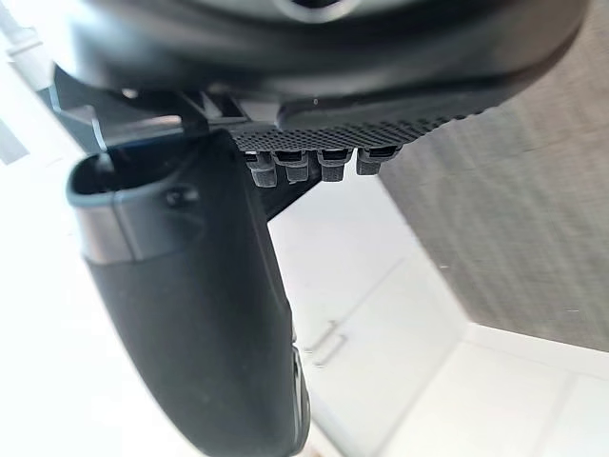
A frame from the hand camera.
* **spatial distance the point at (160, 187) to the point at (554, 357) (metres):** 1.236
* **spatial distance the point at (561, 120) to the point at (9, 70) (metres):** 1.190
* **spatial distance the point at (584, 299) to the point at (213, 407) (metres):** 1.075
